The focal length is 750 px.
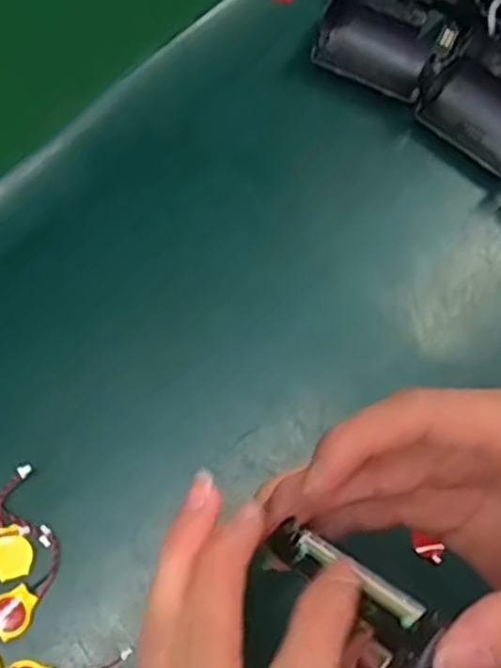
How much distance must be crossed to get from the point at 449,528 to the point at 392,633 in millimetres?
73

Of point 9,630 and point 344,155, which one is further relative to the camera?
point 344,155

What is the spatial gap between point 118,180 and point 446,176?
0.181 meters

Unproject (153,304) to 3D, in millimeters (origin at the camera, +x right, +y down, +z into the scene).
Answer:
(-51, -15, 391)

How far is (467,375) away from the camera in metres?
0.399

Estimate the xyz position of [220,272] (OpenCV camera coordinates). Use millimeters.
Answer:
(-16, -32, 402)

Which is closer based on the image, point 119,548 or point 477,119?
point 119,548

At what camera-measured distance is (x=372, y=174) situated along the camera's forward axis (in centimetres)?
42.2

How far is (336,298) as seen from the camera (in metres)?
0.401

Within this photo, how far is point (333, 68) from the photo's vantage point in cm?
43.4

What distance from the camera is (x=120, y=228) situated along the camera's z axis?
39.9 centimetres

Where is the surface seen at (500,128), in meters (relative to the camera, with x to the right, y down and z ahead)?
(0.136, -0.111, 0.424)

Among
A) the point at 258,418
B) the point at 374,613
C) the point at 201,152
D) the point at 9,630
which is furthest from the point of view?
the point at 201,152

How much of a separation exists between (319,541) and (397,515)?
0.043 meters

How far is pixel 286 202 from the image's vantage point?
1.372 ft

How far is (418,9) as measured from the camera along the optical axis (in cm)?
43.3

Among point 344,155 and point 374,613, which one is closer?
point 374,613

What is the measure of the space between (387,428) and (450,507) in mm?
65

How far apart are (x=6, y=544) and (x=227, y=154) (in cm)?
23.8

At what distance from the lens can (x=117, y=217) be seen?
15.78 inches

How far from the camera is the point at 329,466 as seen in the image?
0.238 metres

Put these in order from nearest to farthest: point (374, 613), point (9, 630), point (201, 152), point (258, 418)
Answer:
point (374, 613) → point (9, 630) → point (258, 418) → point (201, 152)

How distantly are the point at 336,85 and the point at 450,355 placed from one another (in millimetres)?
168
